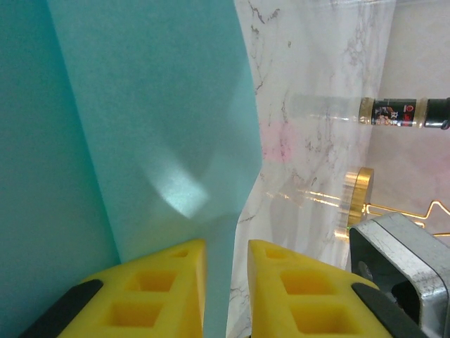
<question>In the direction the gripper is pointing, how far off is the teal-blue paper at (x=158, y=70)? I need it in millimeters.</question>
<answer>9 millimeters</answer>
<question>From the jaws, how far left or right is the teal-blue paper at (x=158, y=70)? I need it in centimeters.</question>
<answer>Left: 1.9 centimeters</answer>
